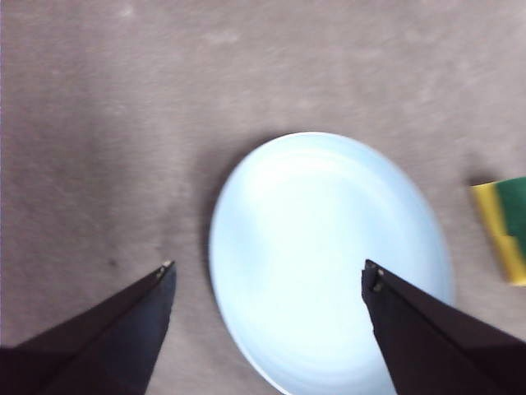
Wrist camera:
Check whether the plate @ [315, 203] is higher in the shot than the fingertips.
yes
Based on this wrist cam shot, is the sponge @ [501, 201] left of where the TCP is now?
no
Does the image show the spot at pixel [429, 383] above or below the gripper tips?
below
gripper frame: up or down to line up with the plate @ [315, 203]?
down
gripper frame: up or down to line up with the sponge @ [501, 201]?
down
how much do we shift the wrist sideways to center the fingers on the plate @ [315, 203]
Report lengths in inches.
right: 1.5 inches
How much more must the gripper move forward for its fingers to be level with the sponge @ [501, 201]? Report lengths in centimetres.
23.1 centimetres
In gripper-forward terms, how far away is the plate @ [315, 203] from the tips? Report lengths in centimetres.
17.9 centimetres
